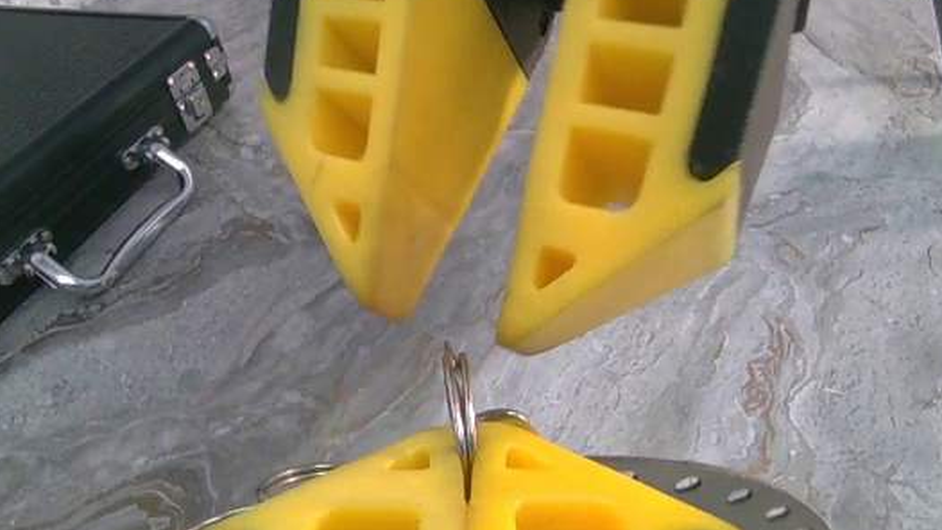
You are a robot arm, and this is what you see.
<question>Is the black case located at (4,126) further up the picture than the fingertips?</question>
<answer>Yes.</answer>
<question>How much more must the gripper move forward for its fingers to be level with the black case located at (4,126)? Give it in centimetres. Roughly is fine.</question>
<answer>About 29 cm, forward only.</answer>
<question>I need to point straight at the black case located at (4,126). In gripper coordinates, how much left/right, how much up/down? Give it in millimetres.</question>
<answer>The gripper should go 249 mm to the left and 54 mm down.</answer>
